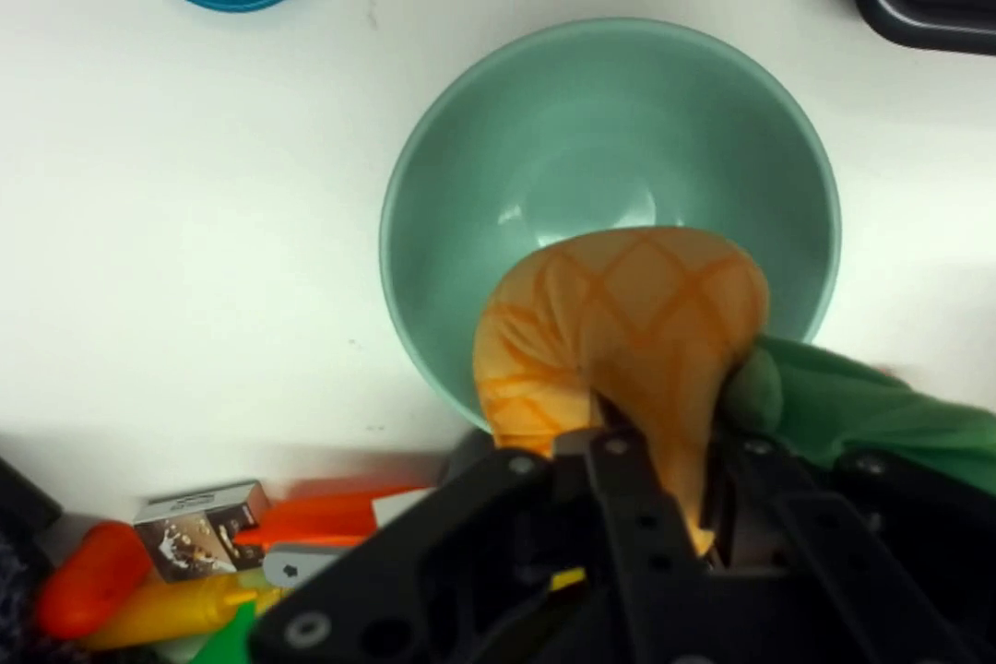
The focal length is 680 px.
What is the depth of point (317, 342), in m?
0.368
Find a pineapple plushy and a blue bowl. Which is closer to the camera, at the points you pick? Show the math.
Pineapple plushy: pixel (636, 295), depth ≈ 15.0 cm
Blue bowl: pixel (479, 165), depth ≈ 27.5 cm
Depths: 15.0 < 27.5
Closer to the camera: pineapple plushy
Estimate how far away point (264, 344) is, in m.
0.369
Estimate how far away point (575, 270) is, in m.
0.160
